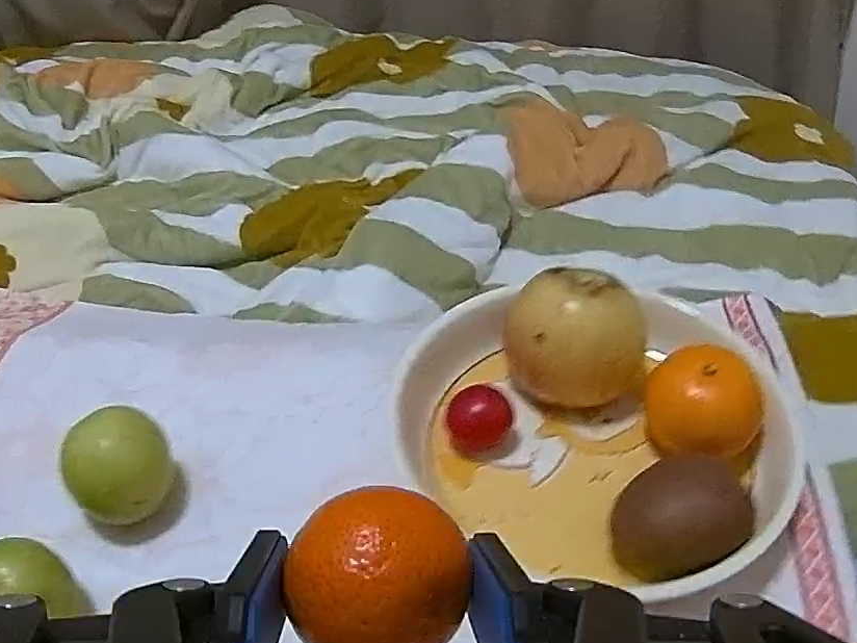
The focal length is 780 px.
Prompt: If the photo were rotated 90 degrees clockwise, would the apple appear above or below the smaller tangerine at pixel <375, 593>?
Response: below

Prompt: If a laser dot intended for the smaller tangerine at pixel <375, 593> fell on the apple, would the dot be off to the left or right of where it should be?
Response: right

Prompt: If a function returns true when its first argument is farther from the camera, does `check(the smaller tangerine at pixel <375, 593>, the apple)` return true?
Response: no

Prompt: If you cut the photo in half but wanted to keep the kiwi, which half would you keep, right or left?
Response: right

